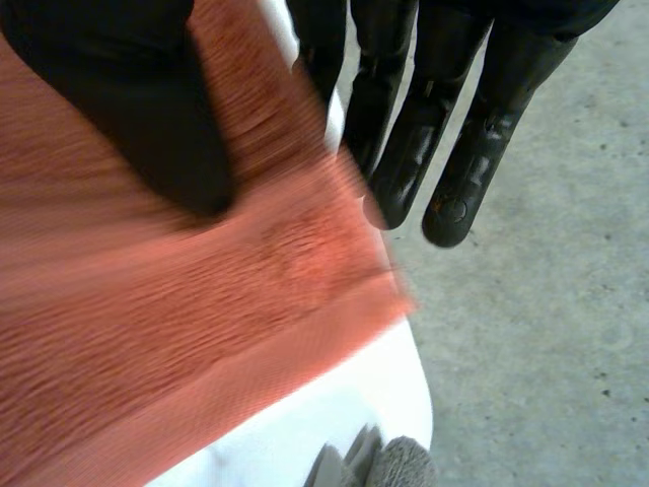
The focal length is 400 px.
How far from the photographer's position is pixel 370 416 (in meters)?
0.342

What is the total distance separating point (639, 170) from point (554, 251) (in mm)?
116

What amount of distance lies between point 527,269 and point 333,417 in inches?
12.70

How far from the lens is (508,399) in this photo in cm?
52.0

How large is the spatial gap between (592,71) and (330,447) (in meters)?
0.444

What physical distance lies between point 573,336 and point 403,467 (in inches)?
12.73

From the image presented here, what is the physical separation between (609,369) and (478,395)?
156 millimetres

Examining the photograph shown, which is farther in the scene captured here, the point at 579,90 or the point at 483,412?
the point at 483,412

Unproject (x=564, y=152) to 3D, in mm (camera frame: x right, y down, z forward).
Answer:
(269, -97, 437)

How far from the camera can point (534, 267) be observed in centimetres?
47.4

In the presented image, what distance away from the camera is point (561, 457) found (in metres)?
0.512

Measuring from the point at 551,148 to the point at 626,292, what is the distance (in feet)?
0.601

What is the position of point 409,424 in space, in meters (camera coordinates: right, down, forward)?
(0.095, 0.199, 0.428)

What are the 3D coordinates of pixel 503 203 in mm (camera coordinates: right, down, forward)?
(216, -44, 471)

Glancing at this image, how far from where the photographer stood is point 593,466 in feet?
1.639

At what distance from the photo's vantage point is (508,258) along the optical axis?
48.2 centimetres

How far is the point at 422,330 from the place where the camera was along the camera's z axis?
54.2cm

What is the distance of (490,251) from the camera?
0.488m

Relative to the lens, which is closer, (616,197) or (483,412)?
(616,197)

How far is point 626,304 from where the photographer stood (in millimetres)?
448

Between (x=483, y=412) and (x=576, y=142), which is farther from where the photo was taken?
(x=483, y=412)
